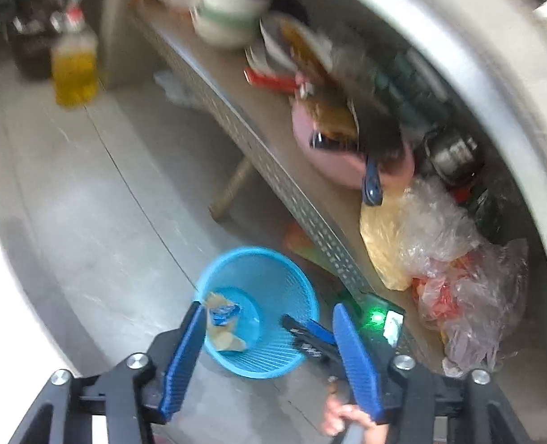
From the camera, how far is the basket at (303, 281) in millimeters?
563
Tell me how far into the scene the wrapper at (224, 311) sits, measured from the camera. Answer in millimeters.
632
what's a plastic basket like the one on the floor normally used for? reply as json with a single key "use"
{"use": "holding or carrying things"}
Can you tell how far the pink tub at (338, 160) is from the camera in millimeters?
437
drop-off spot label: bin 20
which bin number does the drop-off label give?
the label gives bin 20.
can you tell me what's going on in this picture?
a gripper is held over a tiled floor with a blue plastic basket on it, next to a cluttered shelf of kitchen things and plastic bags.
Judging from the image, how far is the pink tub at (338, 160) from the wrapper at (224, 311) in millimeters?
435
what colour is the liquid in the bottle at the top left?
the liquid is yellow.
